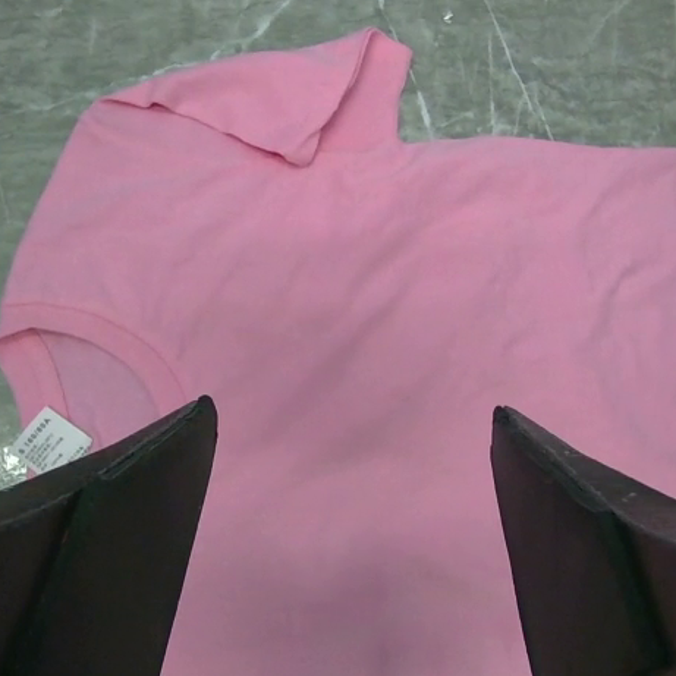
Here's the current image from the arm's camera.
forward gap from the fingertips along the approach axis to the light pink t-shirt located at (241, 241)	0.211 m
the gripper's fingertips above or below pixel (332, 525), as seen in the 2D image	Above
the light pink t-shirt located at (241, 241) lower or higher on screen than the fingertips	Higher
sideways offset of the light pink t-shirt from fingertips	Left by 0.084 m
